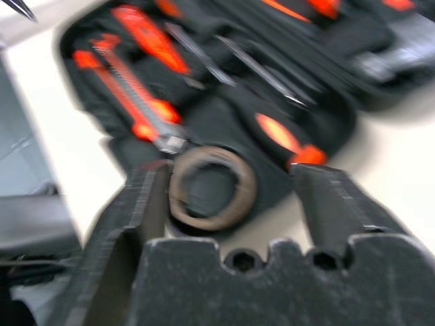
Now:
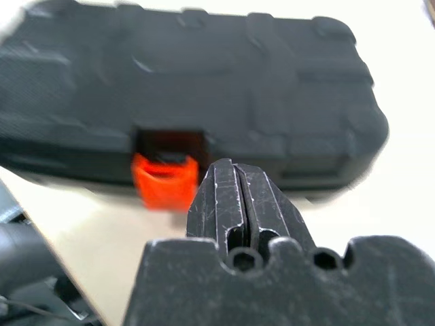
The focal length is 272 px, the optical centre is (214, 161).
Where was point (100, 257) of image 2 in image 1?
hidden
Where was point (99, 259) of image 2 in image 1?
hidden
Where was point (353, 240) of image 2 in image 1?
on the gripper
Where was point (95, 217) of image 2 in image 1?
hidden
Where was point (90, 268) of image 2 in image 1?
hidden
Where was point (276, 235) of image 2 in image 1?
on the gripper
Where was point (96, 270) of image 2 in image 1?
hidden
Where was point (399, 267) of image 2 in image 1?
on the gripper
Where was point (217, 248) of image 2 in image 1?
on the gripper
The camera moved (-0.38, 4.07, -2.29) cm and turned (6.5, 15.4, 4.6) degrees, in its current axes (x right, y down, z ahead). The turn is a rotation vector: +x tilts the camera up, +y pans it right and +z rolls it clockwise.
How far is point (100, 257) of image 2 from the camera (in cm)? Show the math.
Match in image 1: hidden, so can't triangulate
Depth: about 16.3 cm
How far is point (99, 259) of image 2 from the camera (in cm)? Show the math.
Match in image 1: hidden, so can't triangulate
Depth: about 16.2 cm
